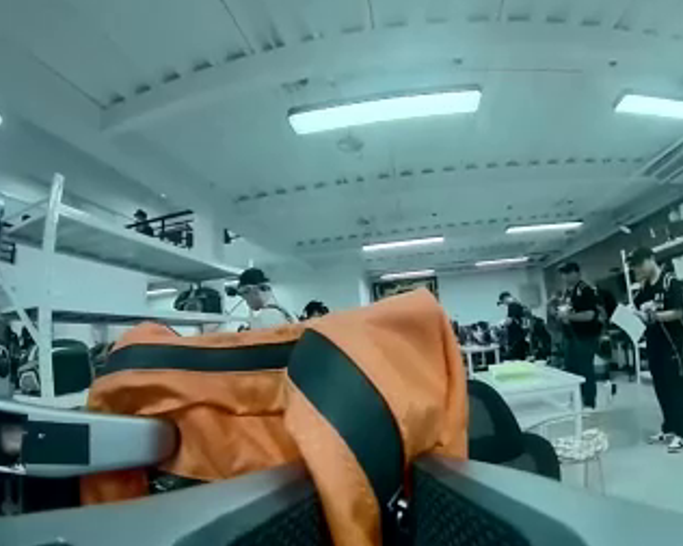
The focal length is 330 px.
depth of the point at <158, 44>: 1.69 metres.
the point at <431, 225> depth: 4.57 metres.
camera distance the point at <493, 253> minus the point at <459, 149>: 1.67 metres.
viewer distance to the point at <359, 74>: 2.11 metres.
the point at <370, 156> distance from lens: 3.24 metres.
